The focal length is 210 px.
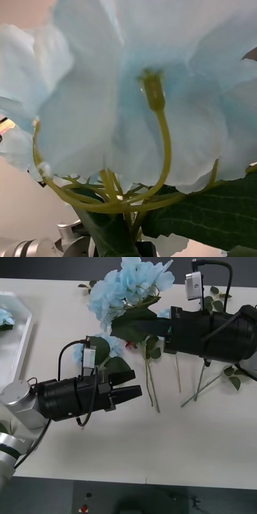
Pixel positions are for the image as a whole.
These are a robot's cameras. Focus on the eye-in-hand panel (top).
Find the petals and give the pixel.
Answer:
[133, 79]

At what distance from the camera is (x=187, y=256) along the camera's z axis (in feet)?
1.426

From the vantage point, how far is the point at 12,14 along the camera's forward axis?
1941mm

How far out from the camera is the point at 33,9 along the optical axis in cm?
194.3

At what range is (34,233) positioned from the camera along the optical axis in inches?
97.34

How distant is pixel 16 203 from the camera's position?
235.2 centimetres

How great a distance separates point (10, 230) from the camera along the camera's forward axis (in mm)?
2414

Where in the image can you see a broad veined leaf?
(215,212)

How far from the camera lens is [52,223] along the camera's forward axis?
2.481m
